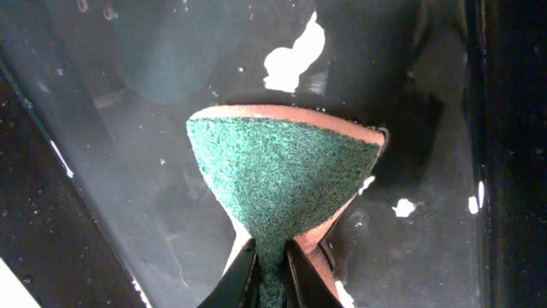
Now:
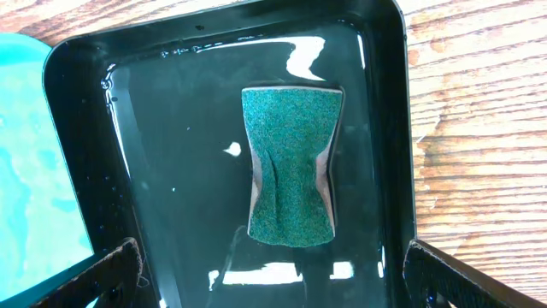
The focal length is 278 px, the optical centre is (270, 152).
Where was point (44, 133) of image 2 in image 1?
out of view
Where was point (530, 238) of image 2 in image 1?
out of view
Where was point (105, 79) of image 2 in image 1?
out of view
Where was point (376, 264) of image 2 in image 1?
[462, 199]
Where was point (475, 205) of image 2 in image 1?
out of view
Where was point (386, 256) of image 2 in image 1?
[489, 181]
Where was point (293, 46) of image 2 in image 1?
out of view
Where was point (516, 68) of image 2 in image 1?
out of view
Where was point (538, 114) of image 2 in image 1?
out of view
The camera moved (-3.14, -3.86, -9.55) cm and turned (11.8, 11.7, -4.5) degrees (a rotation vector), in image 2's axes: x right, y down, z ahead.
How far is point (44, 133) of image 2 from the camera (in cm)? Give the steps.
In image 1: out of view, so can't triangulate
Estimated depth ≈ 19.7 cm
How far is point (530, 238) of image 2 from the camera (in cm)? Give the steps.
In image 1: out of view, so can't triangulate
Estimated depth ≈ 18.0 cm
